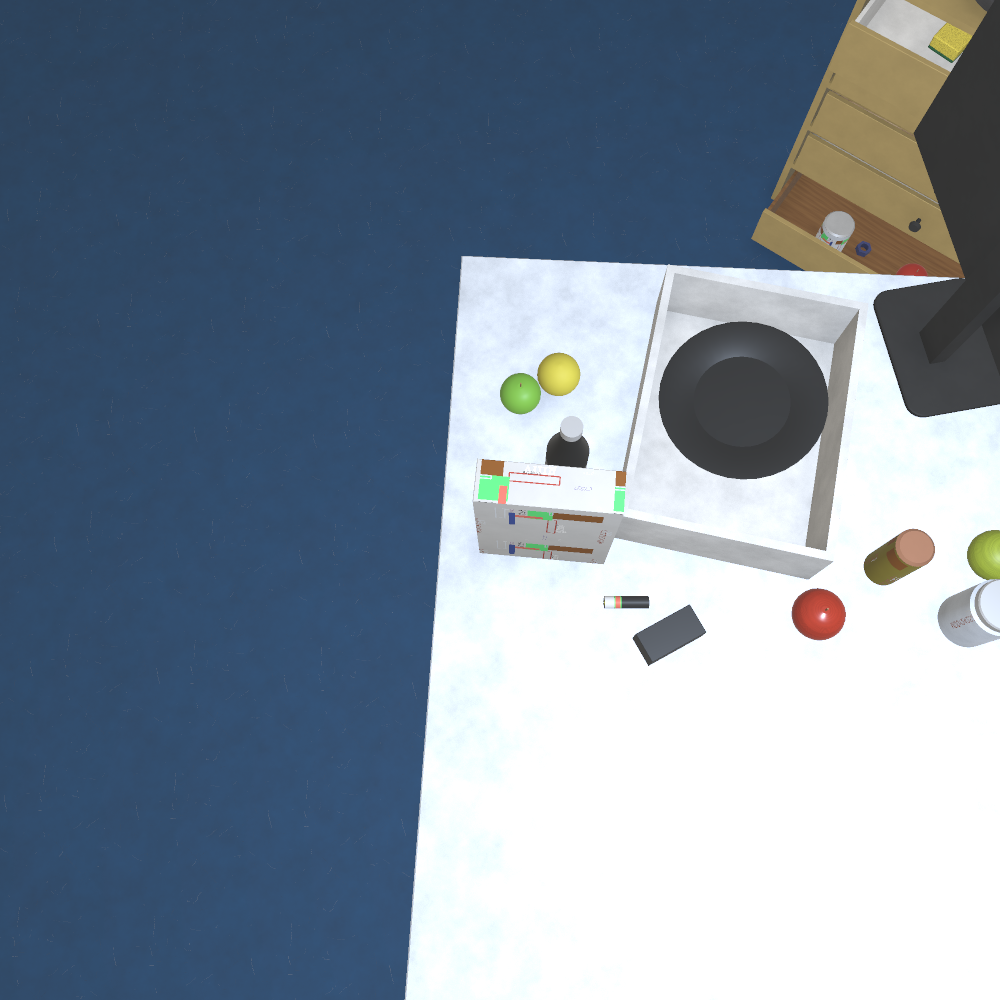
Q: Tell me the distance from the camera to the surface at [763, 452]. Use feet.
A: 4.6 feet
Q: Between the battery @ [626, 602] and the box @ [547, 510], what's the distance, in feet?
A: 0.9 feet
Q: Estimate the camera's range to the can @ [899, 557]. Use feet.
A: 4.3 feet
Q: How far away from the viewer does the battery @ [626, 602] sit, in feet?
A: 4.7 feet
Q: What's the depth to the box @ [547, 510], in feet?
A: 4.0 feet
